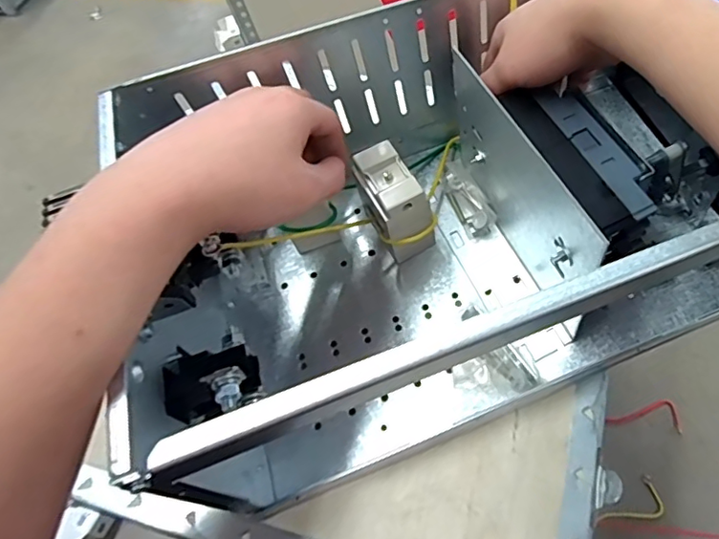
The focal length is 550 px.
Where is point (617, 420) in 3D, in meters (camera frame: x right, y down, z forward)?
(0.380, 0.220, 0.783)

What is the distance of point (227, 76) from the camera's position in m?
0.38

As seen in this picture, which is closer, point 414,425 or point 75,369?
point 75,369

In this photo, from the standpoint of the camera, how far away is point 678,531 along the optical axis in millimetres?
721

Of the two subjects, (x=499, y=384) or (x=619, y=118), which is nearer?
(x=499, y=384)

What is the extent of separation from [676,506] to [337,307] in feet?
1.99

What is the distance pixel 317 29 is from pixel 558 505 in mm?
355

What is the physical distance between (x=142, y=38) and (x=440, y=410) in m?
1.42

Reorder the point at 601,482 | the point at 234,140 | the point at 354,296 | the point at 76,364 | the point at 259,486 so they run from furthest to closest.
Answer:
1. the point at 354,296
2. the point at 259,486
3. the point at 601,482
4. the point at 234,140
5. the point at 76,364

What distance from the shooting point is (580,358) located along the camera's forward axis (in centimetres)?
38.9

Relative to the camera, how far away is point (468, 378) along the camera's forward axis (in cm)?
40.0

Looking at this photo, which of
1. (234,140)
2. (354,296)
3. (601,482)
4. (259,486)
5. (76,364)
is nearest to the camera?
(76,364)

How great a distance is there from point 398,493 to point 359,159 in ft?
0.76

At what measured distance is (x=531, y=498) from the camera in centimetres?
36.7

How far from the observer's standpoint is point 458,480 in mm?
383

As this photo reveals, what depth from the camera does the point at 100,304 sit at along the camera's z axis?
0.849 feet

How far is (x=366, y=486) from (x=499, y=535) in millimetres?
92

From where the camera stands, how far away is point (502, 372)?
0.39 m

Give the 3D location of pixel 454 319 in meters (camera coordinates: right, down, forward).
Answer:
(0.076, 0.037, 0.424)

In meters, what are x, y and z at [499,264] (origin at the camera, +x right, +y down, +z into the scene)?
(0.116, -0.005, 0.435)

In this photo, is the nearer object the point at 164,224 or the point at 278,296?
the point at 164,224

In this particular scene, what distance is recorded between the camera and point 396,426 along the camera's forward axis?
1.309 feet

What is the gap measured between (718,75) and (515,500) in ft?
0.94
